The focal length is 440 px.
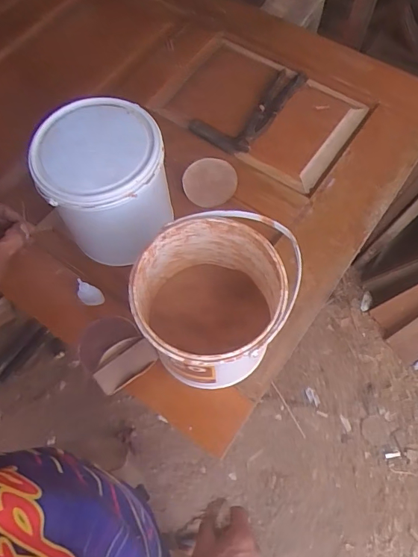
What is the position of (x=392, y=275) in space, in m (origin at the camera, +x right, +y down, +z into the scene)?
(0.597, -0.011, 1.426)

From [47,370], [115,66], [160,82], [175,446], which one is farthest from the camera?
[47,370]

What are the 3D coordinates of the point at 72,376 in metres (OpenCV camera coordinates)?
(-0.467, 0.336, 1.501)

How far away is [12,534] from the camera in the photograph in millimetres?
280

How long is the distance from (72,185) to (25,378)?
3.852 ft

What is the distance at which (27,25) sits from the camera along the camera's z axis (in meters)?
1.005

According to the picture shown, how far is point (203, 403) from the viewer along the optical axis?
0.637 meters

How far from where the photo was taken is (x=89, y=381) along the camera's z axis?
58.36 inches

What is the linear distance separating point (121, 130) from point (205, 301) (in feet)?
0.874

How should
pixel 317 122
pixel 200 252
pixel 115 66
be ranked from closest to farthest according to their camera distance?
pixel 200 252 → pixel 317 122 → pixel 115 66

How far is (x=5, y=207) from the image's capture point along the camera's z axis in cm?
59.4

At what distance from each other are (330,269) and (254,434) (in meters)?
0.855

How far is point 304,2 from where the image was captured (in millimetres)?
1077

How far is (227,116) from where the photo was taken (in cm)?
108.6

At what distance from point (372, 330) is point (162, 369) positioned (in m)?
1.086

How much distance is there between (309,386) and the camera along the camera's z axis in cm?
144.5

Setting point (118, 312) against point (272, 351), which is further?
point (118, 312)

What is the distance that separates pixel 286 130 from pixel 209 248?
351 mm

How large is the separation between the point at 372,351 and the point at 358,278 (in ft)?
0.832

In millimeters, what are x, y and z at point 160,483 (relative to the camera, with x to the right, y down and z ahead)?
(-146, 620, 1326)

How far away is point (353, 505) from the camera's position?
51.94 inches

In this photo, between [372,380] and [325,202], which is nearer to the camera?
[325,202]

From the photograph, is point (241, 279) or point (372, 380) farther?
point (372, 380)
